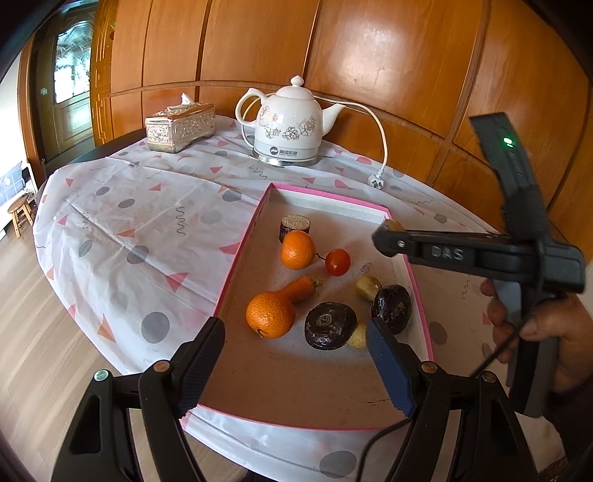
To slip past the embossed metallic tissue box located at <174, 128> without contact, should the gripper travel along the left or right part of the frame?
A. right
B. left
A
Suppose the embossed metallic tissue box located at <174, 128> and a cup placed at the exact middle of the image trade positions. Which way does the embossed metallic tissue box located at <174, 128> travel, left or right?
A. right
B. left
A
Pulled directly away from the camera, would the red tomato located at <338, 258> lead the way ahead of the white flowered kettle?
A. no
B. yes
A
